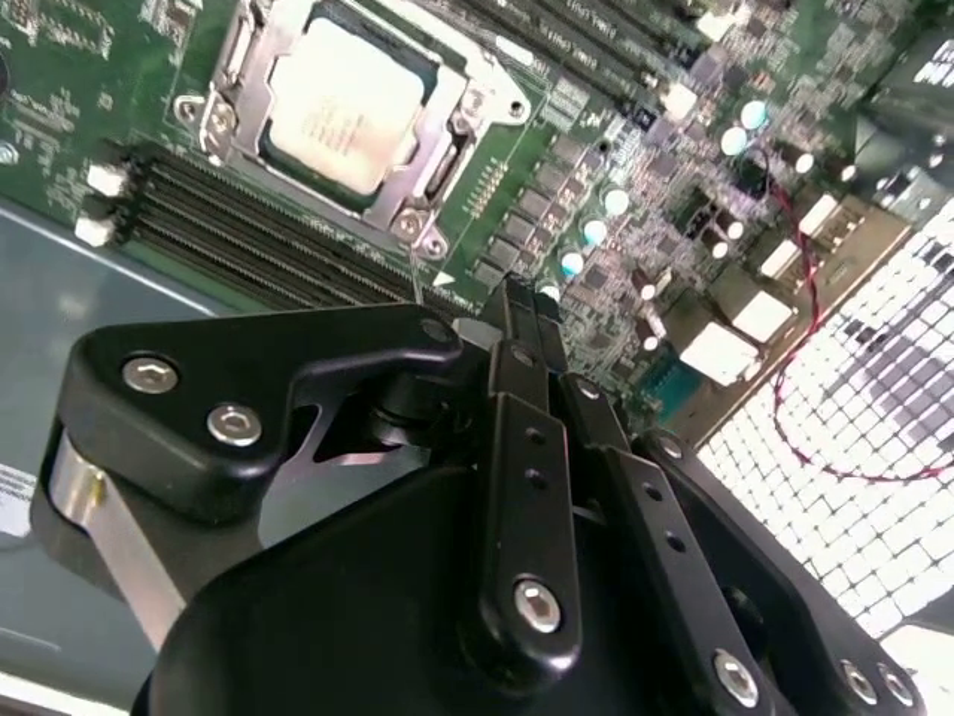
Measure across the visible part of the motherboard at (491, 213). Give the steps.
Actual size ≈ 29.7 cm
Opposite edges: (38, 213), (915, 213)
Apparent size = 915 - 38 = 877 px
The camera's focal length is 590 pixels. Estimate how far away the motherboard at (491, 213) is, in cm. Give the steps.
Depth = focal length · actual size / apparent size = 590 · 29.7 / 877 = 20.0 cm
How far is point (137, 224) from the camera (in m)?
0.211
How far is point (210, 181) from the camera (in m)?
0.206
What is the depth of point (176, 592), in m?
0.062
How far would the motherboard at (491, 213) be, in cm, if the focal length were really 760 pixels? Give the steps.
Depth = focal length · actual size / apparent size = 760 · 29.7 / 877 = 25.7 cm
